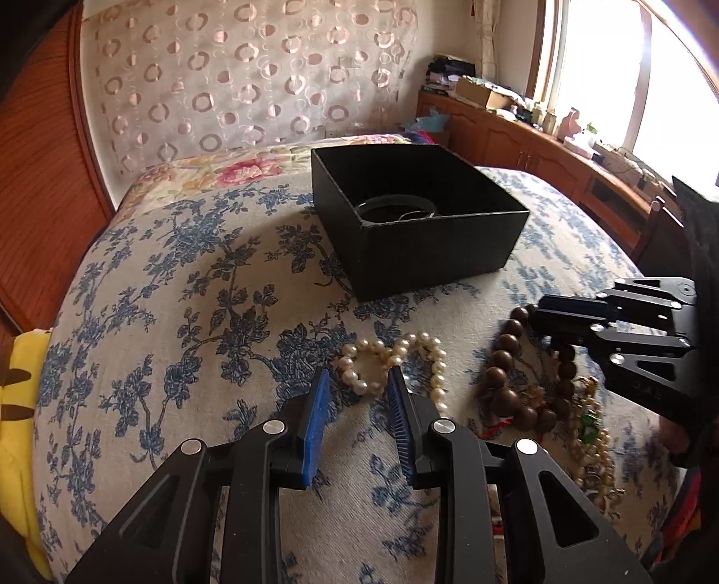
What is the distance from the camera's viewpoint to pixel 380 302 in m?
0.174

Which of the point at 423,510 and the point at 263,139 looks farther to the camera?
the point at 263,139

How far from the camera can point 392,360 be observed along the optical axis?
0.140 m

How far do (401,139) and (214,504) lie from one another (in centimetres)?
150.0

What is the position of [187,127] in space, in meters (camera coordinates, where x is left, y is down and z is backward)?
(1.174, -1.224, -1.325)

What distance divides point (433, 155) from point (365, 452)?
253mm

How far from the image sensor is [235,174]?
3.082 ft

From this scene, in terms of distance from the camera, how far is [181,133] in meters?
1.330

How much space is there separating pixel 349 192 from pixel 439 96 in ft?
6.614

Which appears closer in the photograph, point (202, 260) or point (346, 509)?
point (346, 509)

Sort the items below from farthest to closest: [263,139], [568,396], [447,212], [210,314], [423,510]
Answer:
1. [263,139]
2. [447,212]
3. [210,314]
4. [568,396]
5. [423,510]

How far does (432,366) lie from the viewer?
144 millimetres

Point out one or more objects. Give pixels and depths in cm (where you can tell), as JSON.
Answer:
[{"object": "brown beads", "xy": [508, 359], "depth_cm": 14.0}, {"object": "wooden cabinet", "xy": [539, 148], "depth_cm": 102.5}, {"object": "black open box", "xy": [431, 251], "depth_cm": 15.6}, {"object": "yellow cloth", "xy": [17, 399]}, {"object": "white pearl strand", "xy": [386, 364]}]

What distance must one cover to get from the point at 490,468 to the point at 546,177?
152.7 centimetres

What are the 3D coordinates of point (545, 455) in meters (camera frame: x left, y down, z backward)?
(-0.053, 0.042, -0.057)

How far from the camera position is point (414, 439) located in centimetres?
7.4

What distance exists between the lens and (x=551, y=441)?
115 mm

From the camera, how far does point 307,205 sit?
0.245m
